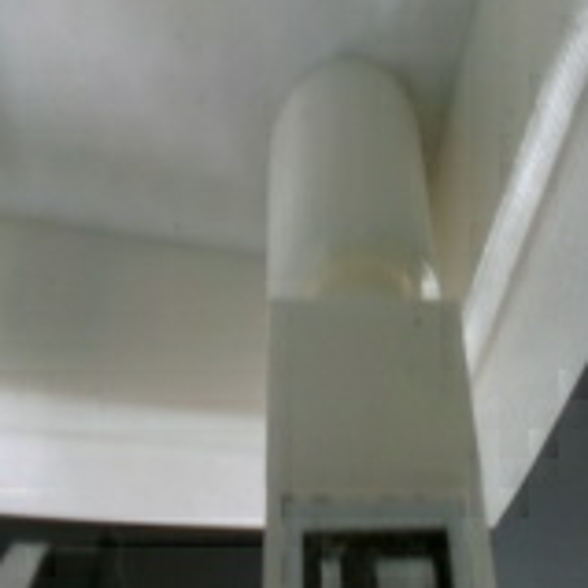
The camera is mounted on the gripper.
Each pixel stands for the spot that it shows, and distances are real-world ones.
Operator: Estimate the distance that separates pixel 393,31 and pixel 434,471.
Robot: approximately 0.050 m
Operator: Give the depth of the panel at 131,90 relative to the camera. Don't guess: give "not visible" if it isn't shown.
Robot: approximately 0.116 m
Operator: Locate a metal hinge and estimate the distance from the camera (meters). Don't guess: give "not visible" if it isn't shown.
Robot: not visible
